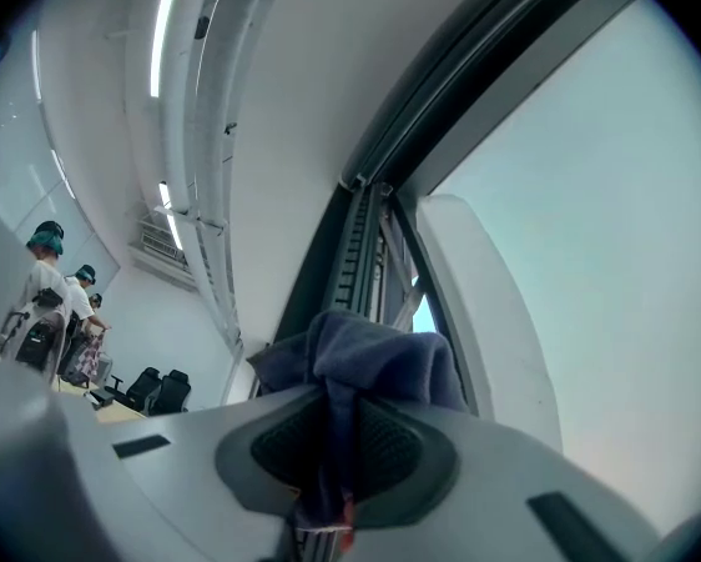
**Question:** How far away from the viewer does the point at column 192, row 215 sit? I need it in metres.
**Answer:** 0.791 m

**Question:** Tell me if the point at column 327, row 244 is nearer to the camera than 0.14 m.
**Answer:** no

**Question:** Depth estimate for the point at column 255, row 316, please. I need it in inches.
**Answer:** 44.2 in

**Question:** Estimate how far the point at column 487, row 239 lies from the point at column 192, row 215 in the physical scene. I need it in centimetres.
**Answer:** 119.3 cm

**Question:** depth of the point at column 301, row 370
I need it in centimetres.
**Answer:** 11.1 cm

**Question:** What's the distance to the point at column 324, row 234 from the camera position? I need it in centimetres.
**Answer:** 22.2 cm

